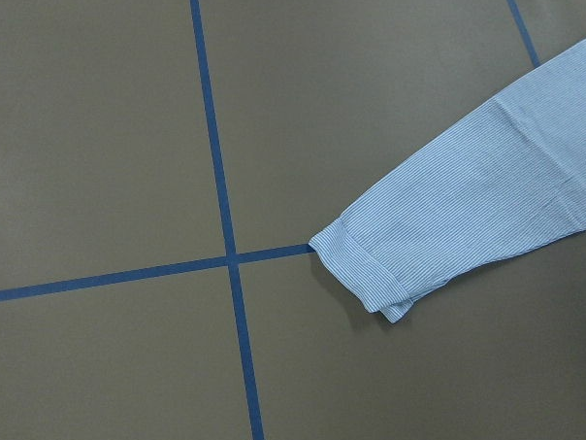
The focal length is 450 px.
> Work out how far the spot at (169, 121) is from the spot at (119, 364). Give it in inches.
I get 10 inches.
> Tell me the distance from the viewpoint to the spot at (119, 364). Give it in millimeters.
It's about 409 millimeters away.
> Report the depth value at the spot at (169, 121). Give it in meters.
It's roughly 0.48 meters from the lens.
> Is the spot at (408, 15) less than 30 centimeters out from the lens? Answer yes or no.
no
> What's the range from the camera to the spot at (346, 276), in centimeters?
About 45 centimeters.
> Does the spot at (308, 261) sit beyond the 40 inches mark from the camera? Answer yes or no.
no
